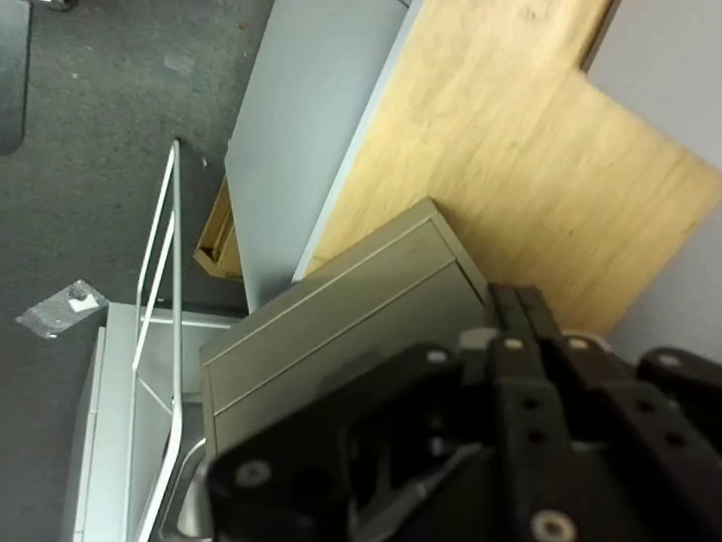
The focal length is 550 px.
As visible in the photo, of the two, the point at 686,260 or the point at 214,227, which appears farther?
the point at 214,227

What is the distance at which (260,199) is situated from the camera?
1073 mm

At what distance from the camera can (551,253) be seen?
2.827 ft

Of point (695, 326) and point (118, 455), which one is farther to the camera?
point (118, 455)

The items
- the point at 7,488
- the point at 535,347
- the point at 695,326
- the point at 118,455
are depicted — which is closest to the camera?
the point at 535,347

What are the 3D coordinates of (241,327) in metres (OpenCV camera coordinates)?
(-0.160, 0.077, 0.762)

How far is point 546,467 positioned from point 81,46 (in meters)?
1.574

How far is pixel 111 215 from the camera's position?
5.380 ft

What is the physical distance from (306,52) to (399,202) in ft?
1.381

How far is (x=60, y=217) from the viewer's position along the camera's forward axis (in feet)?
5.279

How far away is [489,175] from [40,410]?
187.8 centimetres

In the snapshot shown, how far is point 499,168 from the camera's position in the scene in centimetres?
74.7

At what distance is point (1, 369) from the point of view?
1.853 meters

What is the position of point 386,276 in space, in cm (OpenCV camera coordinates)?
(3.2, 0.7, 67.1)

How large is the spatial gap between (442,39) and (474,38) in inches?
1.57

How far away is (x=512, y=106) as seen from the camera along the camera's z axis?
0.698 m

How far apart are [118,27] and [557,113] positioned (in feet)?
3.689

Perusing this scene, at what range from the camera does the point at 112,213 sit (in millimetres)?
1638

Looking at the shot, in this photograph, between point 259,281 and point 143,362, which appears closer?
point 259,281

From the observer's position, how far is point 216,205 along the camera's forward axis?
5.274 ft

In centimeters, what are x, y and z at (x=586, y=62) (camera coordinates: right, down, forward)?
(28.8, -26.7, 68.7)

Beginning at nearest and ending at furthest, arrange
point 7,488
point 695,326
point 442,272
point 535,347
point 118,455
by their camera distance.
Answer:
point 535,347, point 442,272, point 695,326, point 118,455, point 7,488

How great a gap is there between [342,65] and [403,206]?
0.245m
